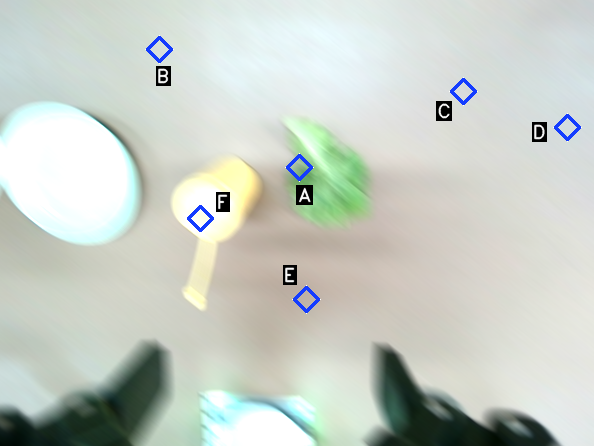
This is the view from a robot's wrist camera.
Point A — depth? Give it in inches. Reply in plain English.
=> Point A sits about 21.3 in away.
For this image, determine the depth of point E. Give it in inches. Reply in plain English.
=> Somewhere near 24.3 in.
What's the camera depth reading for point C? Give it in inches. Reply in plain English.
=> Looks like 19.6 in.
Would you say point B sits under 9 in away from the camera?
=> no
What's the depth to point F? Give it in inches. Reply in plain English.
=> Estimated at 15.3 in.
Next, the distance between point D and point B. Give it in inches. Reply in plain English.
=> Estimated: 23.1 in.
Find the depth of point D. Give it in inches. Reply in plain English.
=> Approximately 20.0 in.
